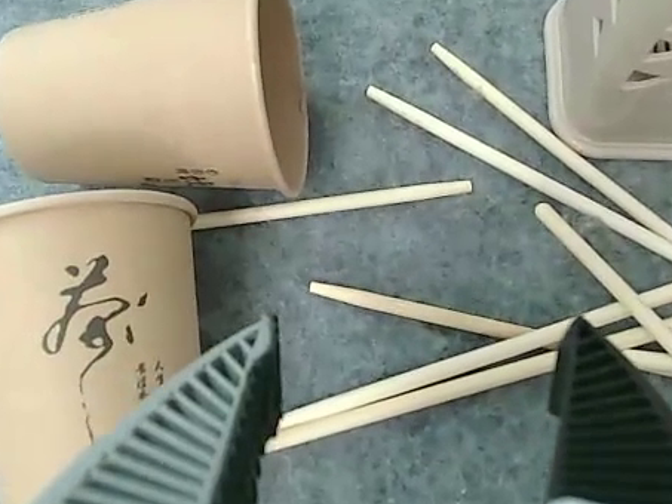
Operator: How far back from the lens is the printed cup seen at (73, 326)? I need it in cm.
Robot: Approximately 16.3 cm
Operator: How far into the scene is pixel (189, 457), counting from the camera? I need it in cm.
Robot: Approximately 9.2 cm
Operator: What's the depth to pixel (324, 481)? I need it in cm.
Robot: Approximately 21.0 cm
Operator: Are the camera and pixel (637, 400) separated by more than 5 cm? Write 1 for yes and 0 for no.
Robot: 1
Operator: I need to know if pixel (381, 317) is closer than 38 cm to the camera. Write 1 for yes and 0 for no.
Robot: 1
